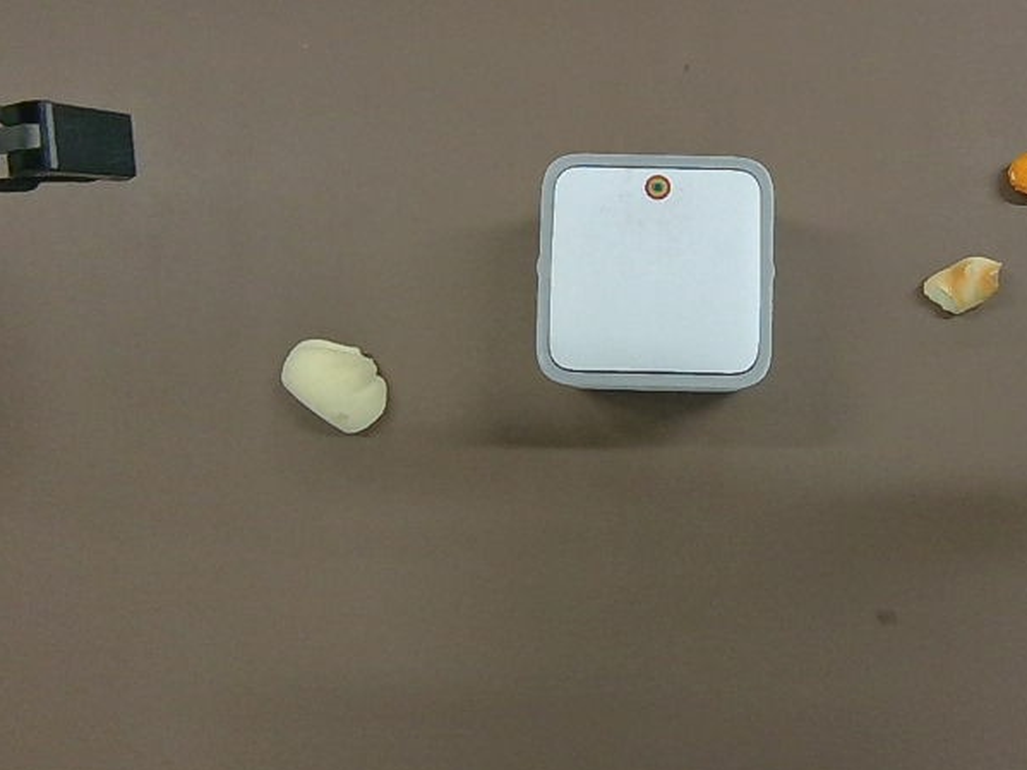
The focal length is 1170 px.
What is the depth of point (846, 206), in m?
0.892
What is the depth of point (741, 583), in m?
0.852
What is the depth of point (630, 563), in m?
0.854
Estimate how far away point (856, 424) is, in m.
0.867
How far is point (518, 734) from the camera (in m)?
0.833
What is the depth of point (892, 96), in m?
0.902
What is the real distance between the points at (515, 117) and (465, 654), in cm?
39.9
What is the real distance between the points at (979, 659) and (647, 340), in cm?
34.8
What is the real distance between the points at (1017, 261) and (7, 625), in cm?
78.1
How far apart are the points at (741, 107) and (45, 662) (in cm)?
64.0
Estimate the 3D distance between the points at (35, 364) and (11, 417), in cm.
4.1
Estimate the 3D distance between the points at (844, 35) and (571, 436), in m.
0.371
